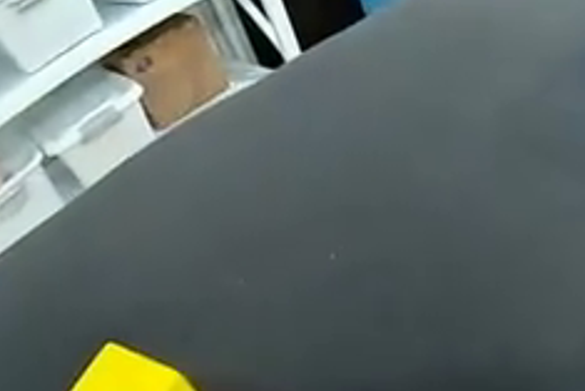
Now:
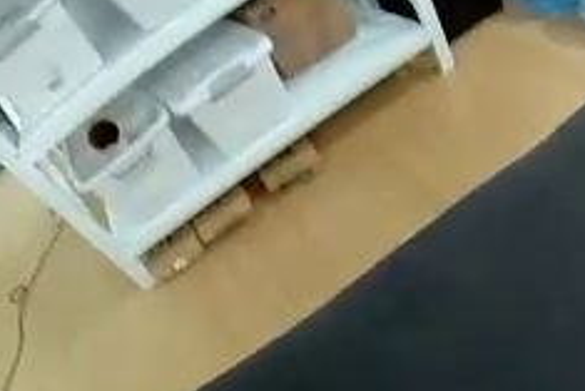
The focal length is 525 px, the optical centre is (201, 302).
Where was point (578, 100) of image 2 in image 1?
hidden
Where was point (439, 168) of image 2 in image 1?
hidden
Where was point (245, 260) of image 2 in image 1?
hidden
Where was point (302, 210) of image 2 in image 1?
hidden
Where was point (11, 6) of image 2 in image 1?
out of view
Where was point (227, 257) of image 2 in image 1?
hidden
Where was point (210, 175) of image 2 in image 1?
hidden
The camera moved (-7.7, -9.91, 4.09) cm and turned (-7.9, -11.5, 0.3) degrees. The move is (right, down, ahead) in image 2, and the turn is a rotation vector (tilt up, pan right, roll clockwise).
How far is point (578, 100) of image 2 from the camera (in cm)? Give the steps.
Match in image 1: hidden, so can't triangulate
Depth by eye ≈ 102.7 cm
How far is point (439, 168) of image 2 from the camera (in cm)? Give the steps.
Match in image 1: hidden, so can't triangulate
Depth by eye ≈ 118.9 cm
